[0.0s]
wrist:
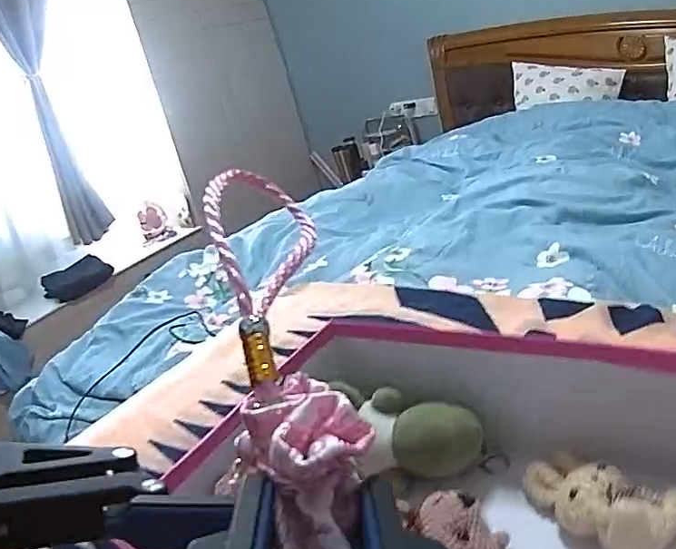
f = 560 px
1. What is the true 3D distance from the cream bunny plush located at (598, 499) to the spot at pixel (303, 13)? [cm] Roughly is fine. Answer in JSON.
{"value_cm": 290}
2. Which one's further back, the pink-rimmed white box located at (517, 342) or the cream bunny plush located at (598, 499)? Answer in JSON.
{"value": "pink-rimmed white box"}
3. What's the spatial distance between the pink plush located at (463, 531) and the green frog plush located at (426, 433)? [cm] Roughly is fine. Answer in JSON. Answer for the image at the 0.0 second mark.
{"value_cm": 9}
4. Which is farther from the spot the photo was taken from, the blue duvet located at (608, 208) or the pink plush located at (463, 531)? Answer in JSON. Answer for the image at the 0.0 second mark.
{"value": "blue duvet"}
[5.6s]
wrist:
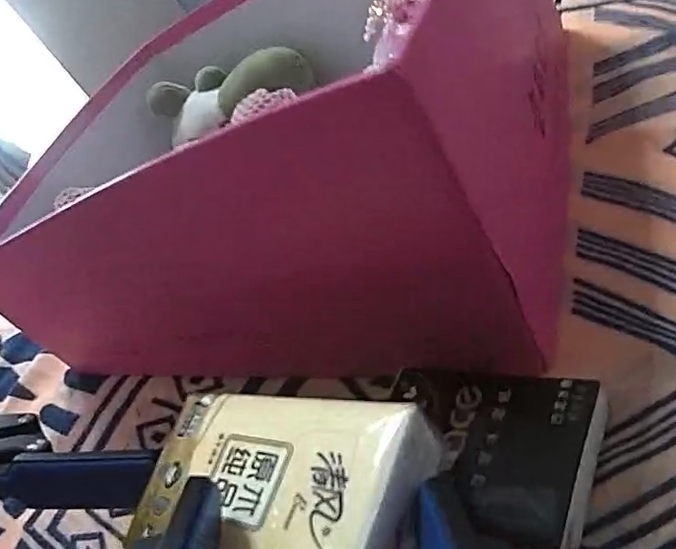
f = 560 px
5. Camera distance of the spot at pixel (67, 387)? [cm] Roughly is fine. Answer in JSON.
{"value_cm": 32}
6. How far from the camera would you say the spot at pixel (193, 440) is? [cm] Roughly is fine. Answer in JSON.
{"value_cm": 14}
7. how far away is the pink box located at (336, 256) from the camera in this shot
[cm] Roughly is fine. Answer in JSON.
{"value_cm": 15}
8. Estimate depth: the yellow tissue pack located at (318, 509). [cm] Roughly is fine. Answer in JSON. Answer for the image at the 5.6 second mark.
{"value_cm": 11}
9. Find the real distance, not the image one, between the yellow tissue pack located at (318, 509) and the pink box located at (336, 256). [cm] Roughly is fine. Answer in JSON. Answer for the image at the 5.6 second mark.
{"value_cm": 7}
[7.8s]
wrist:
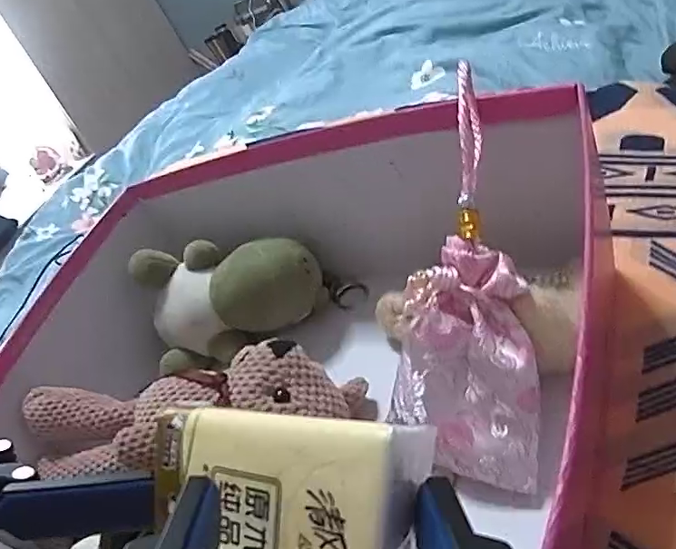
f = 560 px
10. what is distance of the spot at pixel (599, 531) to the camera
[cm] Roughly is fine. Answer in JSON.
{"value_cm": 18}
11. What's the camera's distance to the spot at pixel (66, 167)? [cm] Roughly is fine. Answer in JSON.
{"value_cm": 241}
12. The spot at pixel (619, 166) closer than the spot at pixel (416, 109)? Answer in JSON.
{"value": false}
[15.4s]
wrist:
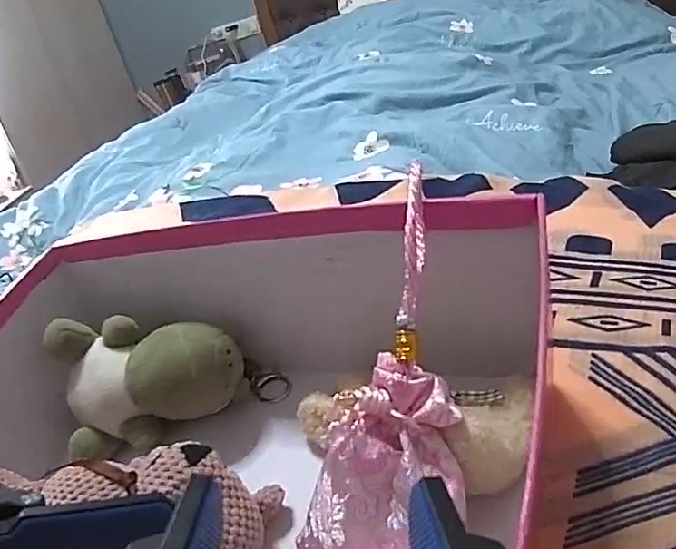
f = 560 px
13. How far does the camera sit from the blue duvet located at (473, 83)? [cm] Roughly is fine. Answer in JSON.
{"value_cm": 95}
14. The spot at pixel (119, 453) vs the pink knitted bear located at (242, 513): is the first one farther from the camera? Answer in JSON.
{"value": true}
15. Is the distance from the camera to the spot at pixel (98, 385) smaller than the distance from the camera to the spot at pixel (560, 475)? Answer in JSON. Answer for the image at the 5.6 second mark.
{"value": false}
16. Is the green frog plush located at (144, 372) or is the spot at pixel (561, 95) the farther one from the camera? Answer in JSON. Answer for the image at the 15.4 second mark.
{"value": "spot at pixel (561, 95)"}
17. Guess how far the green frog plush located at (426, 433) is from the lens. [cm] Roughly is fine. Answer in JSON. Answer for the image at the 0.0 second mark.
{"value_cm": 36}
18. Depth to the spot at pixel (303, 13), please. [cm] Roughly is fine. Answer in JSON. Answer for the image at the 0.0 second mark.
{"value_cm": 273}
